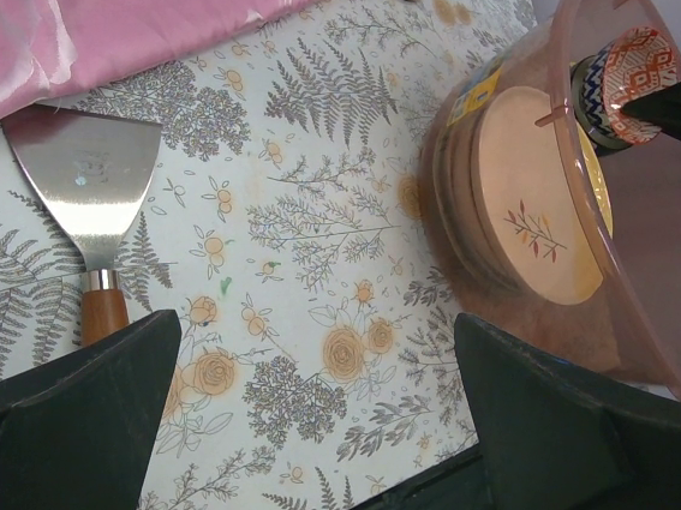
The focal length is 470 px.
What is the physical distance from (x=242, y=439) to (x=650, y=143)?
593mm

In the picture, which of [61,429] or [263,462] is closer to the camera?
[61,429]

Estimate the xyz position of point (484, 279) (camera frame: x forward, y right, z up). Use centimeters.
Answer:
(43.7, 13.2, -2.2)

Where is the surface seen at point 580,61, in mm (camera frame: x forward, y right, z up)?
(542, 270, 217)

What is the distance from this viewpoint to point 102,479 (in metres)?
0.09

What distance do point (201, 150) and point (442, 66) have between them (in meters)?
0.33

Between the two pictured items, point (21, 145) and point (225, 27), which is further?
point (225, 27)

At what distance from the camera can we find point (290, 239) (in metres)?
0.35

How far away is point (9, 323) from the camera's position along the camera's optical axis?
22.6cm

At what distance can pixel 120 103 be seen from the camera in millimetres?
289

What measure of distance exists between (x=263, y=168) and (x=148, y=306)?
0.436 ft

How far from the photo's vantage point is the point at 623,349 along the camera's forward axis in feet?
1.17

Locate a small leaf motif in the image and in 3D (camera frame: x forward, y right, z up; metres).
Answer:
(535, 228), at (0.429, 0.174, 0.023)

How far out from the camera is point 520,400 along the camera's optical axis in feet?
0.33

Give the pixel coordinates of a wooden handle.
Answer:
(102,315)

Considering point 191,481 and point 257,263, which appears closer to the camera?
point 191,481

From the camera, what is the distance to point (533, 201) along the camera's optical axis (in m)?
0.43

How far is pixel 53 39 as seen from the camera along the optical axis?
24.6 cm

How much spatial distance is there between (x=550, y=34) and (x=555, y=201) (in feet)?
0.53
